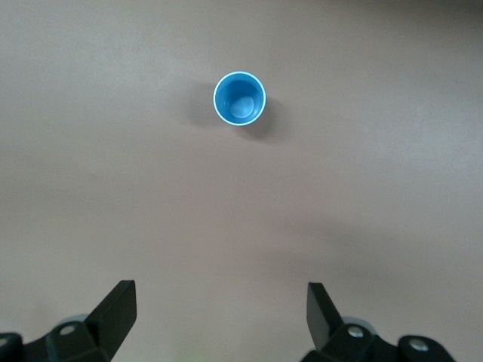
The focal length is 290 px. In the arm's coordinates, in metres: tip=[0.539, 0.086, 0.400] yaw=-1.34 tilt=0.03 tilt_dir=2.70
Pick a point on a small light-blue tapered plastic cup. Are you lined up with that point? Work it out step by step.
Small light-blue tapered plastic cup: pixel (238, 96)
Where the gripper would land: (240, 183)
Error right in the image ~ -0.001 m
Error up in the image ~ 0.163 m
Image right, in the arm's axes = (cos(yaw), sin(yaw)) = (cos(-1.34), sin(-1.34)) = (0.229, -0.973)
Image up, in the arm's axes = (-sin(yaw), cos(yaw)) = (0.973, 0.229)
Move = error right * image right + error up * image up = -0.001 * (0.229, -0.973) + 0.163 * (0.973, 0.229) = (0.158, 0.038) m
New position = tip + move = (0.539, 0.086) + (0.158, 0.038) = (0.697, 0.124) m
Length of the move = sqrt(0.158**2 + 0.038**2) = 0.163 m
Lined up (within 0.02 m)? 0.163 >= 0.02, so no
